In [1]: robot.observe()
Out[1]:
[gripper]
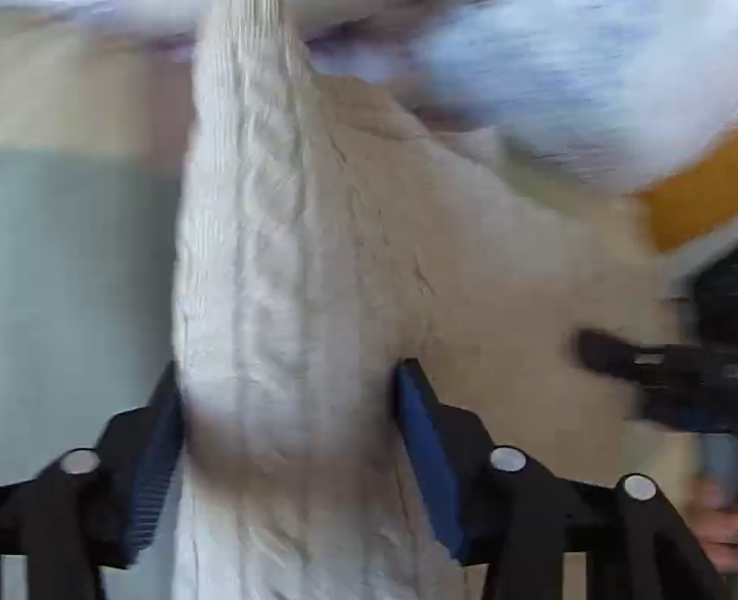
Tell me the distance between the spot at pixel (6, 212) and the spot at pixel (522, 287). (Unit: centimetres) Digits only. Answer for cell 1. 25.1
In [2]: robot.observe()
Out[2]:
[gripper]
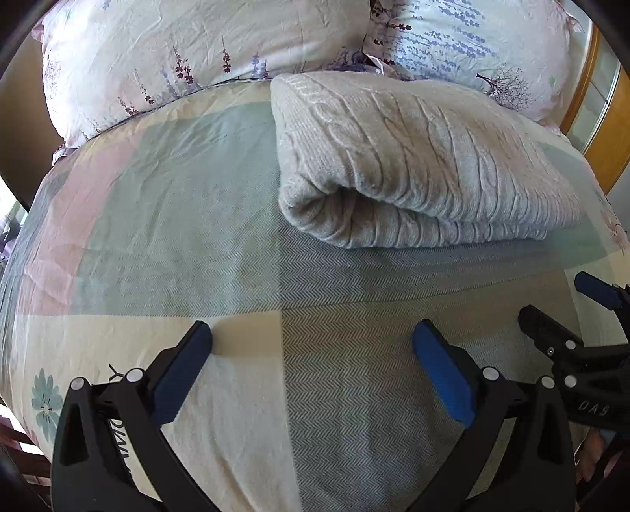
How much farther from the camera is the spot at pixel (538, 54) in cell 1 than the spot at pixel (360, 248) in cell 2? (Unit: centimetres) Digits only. 15.7
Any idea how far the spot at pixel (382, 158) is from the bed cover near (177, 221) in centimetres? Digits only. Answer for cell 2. 10.7
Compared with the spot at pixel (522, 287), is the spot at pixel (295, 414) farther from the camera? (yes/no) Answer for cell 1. no
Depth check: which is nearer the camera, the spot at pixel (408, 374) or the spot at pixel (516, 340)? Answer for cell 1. spot at pixel (408, 374)
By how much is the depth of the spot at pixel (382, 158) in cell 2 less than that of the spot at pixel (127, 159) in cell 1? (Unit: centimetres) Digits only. 7.5
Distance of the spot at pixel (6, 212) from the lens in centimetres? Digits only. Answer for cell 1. 11.1
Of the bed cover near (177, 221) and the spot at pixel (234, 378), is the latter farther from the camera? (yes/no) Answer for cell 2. no
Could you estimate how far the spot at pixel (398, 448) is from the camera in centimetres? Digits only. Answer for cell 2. 6.3
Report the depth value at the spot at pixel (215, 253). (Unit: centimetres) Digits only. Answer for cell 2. 10.4
